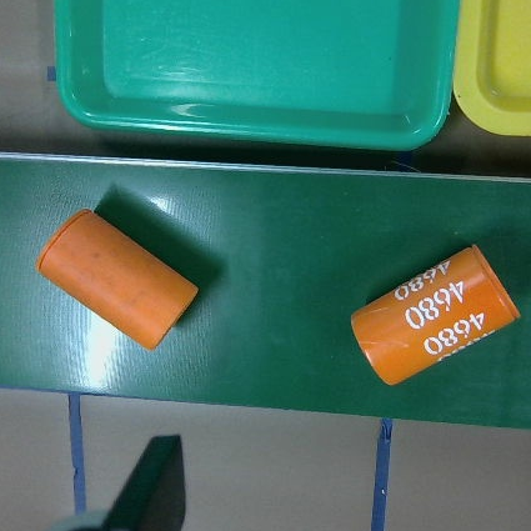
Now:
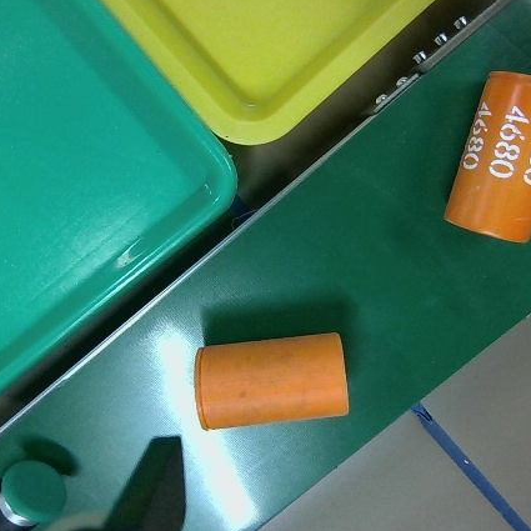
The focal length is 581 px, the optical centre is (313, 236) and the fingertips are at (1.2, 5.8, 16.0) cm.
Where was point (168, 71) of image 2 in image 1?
[464, 7]
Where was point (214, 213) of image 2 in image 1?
[390, 143]
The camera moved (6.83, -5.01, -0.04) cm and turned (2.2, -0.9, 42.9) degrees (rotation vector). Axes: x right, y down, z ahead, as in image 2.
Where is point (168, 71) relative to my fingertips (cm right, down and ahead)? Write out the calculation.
Match in image 1: (464, 7)
Lens distortion: small
Corrected for the turn = (464, 7) rotated by (-2.2, 0.9, -42.9) degrees = (285, -14)
Shift in x = 285 - 168 = 117 px
Pixels from centre = 285 - 313 = -28 px
Depth = (focal length · move right - pixels from centre · move ahead) / shift = (581 · 6.83 - (-28) · (-0.04)) / 117 = (3968.23 - 1.12) / 117 = 3967.11 / 117 = 33.9 cm
Right of the camera = (x - centre x) · depth / focal length = (168 - 313) · 33.9 / 581 = -8.5 cm
Down from the camera = (y - centre y) · depth / focal length = (71 - 236) · 33.9 / 581 = -9.6 cm
Offset = (right, down, depth) - fingertips = (-8.5, -9.6, 33.9) - (1.2, 5.8, 16.0) = (-9.7, -15.4, 17.9) cm
Between the fingers? no
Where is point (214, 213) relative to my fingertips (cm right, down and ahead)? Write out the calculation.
Match in image 1: (390, 143)
Lens distortion: small
Corrected for the turn = (390, 143) rotated by (-2.2, 0.9, -42.9) degrees = (322, 133)
Shift in x = 322 - 214 = 108 px
Pixels from centre = 322 - 313 = 9 px
Depth = (focal length · move right - pixels from centre · move ahead) / shift = (581 · 6.83 - 9 · (-0.04)) / 108 = (3968.23 - (-0.36)) / 108 = 3968.59 / 108 = 36.7 cm
Right of the camera = (x - centre x) · depth / focal length = (214 - 313) · 36.7 / 581 = -6.3 cm
Down from the camera = (y - centre y) · depth / focal length = (213 - 236) · 36.7 / 581 = -1.5 cm
Offset = (right, down, depth) - fingertips = (-6.3, -1.5, 36.7) - (1.2, 5.8, 16.0) = (-7.5, -7.3, 20.7) cm
Between the fingers? no
